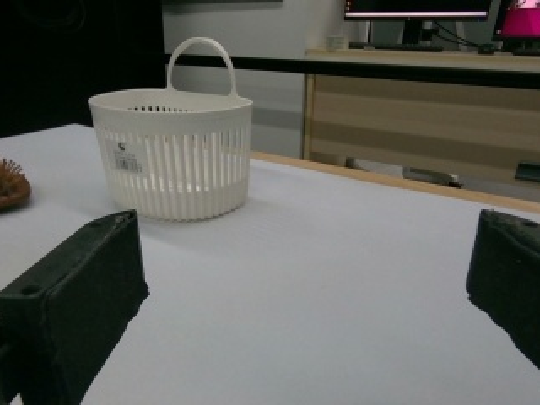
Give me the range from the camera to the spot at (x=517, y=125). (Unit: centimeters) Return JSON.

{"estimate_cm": 121.9}

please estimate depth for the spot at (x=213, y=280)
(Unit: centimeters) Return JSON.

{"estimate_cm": 25.6}

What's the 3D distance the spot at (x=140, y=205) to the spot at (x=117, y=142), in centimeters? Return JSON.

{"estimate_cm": 5.9}

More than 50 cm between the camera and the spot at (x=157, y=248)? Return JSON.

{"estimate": false}

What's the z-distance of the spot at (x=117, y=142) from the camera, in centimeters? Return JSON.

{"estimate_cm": 31.7}

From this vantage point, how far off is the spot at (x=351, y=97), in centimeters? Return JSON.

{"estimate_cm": 143.5}

